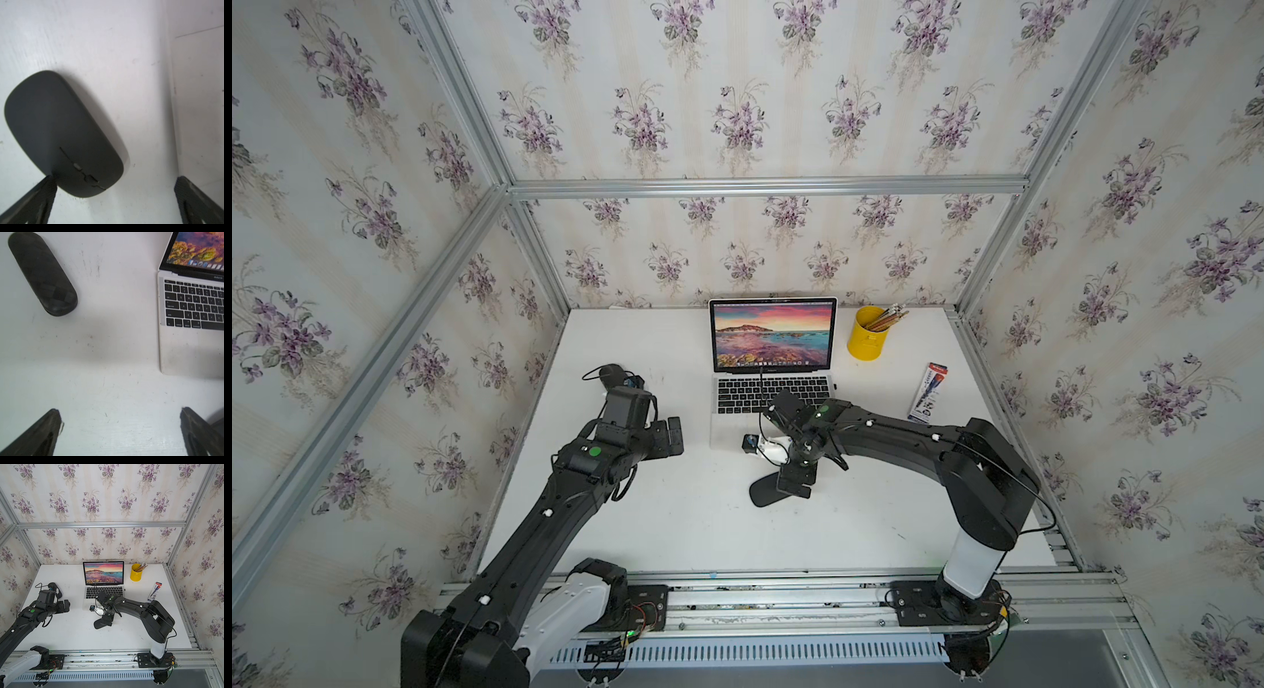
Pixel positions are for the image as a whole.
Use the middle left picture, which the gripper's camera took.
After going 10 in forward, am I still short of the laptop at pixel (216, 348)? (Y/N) N
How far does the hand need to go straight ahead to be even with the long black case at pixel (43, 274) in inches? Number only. 6.7
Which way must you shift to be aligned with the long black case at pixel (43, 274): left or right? left
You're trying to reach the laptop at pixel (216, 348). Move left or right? right
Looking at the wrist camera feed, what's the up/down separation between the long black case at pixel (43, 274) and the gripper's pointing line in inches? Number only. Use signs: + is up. 3.5
